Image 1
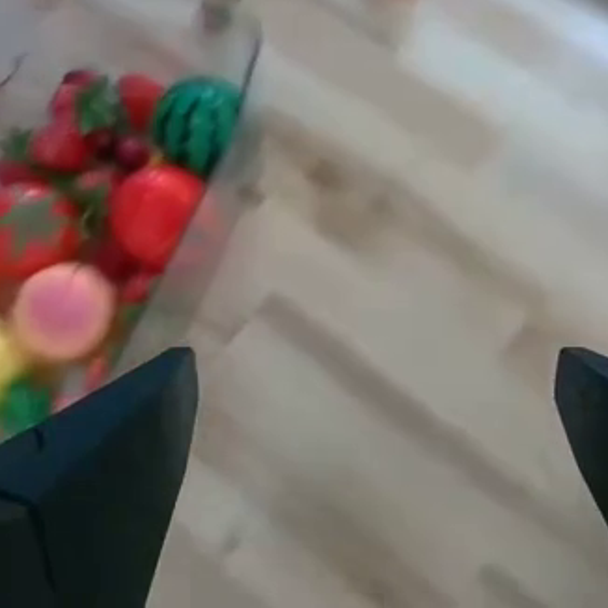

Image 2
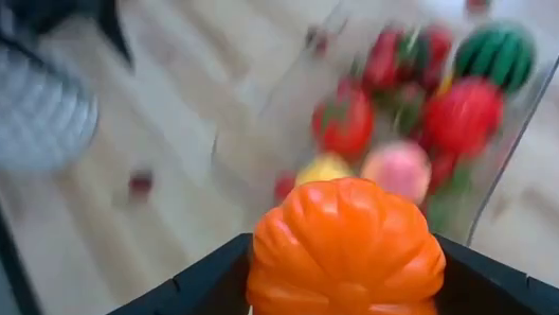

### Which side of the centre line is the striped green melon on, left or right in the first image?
left

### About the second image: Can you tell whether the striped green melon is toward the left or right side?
right

